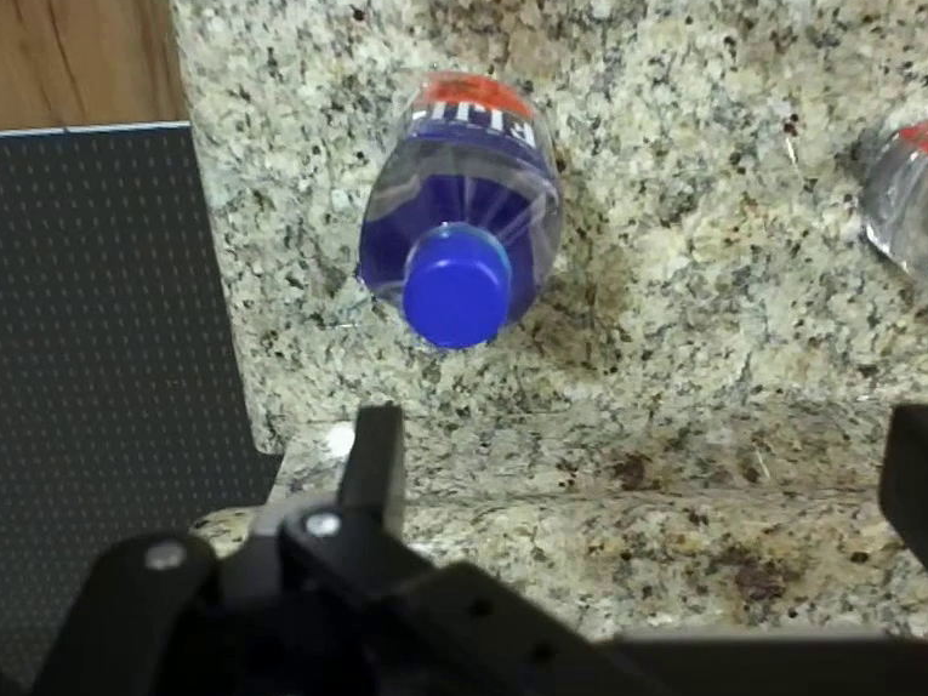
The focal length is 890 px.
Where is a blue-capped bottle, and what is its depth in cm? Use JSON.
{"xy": [466, 197], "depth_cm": 26.1}
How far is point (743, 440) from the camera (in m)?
0.437
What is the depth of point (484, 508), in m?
0.378
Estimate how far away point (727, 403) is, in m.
0.466
